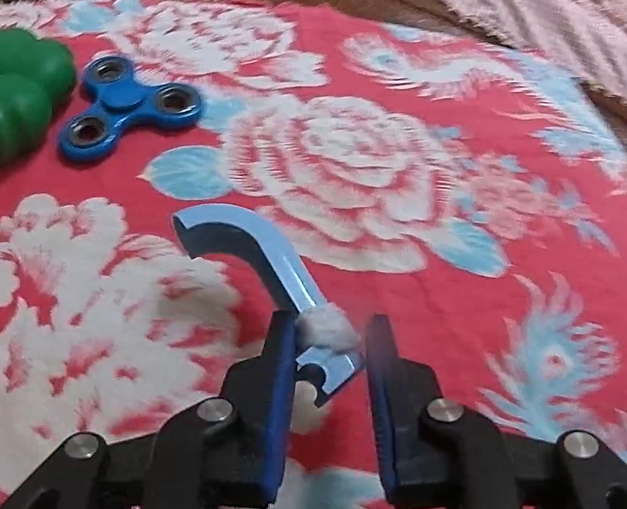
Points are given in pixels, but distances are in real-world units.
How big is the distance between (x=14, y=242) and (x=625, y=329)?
0.28 meters

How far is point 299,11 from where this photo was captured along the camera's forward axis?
27.6 centimetres

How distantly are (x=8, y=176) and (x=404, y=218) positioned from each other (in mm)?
180

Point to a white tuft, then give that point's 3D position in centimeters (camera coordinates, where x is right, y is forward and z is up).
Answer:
(331, 329), at (0.5, 11.5, -2.0)

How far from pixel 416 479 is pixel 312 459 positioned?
77 mm

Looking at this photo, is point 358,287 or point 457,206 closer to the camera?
point 358,287

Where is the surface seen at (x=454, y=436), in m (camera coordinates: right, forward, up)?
(0.023, 0.069, -0.031)

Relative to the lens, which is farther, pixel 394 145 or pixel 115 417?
pixel 394 145

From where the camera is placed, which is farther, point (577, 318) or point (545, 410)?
point (577, 318)

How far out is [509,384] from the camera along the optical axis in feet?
0.52

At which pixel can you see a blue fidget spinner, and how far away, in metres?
(132, 116), 0.187 metres

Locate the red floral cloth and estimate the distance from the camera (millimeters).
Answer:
(16,312), 135 millimeters

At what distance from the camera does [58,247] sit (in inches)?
6.01

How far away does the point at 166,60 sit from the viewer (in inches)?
8.74

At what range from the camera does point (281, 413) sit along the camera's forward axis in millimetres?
82

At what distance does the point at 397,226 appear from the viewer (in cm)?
19.1

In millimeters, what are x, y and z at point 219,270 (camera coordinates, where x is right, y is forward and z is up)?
(-35, 163, -6)

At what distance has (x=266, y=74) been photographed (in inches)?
9.09

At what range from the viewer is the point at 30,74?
0.17 metres

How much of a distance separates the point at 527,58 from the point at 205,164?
29.3 centimetres
